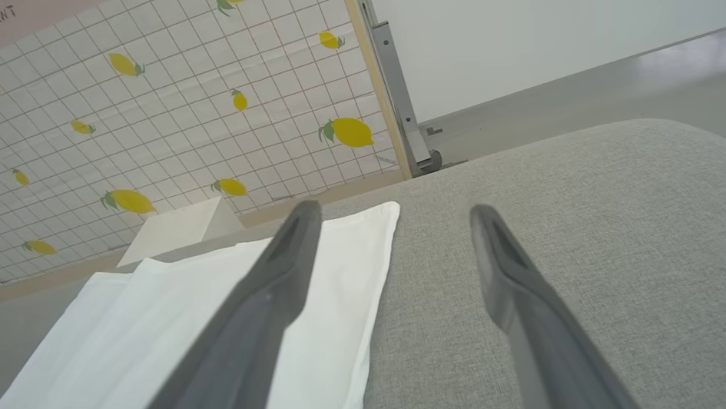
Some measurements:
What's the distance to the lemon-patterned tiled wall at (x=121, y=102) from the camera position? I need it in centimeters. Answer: 77.4
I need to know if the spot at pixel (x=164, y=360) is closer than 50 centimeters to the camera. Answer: Yes
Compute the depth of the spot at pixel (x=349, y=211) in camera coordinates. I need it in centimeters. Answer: 38.4
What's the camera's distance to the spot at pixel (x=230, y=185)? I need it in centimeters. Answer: 90.7
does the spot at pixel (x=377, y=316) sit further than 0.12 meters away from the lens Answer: Yes
